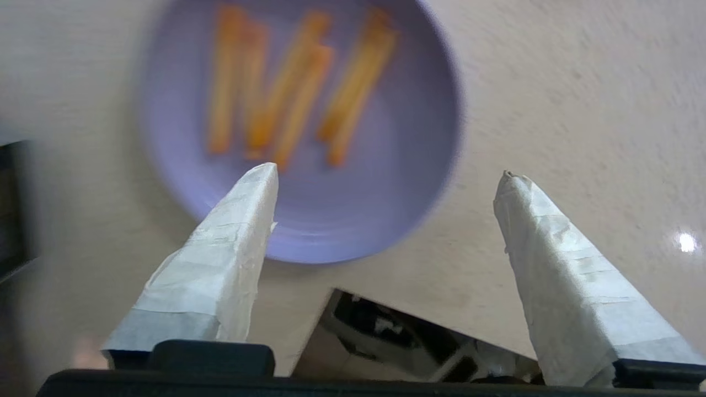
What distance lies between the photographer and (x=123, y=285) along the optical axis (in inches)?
11.97

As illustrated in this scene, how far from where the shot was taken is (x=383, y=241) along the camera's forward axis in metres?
0.256

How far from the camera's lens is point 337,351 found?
336 mm

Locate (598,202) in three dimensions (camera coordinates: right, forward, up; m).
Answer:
(0.177, 0.254, -0.001)

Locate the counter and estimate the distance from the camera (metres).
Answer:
(579, 99), 0.226 metres

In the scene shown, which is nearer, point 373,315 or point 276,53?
point 276,53

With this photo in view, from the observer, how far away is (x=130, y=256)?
0.292 meters

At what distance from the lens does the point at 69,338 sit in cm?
33.5

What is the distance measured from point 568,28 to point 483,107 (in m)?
0.064

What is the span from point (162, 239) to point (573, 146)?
1.043 feet

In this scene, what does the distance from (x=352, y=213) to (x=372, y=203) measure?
0.016 m

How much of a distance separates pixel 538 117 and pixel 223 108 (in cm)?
20.8

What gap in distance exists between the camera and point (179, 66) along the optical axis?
212 mm

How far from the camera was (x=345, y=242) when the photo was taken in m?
0.265

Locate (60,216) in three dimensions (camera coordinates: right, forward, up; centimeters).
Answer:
(-23.1, 27.4, -1.3)

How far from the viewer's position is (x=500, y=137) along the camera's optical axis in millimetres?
239
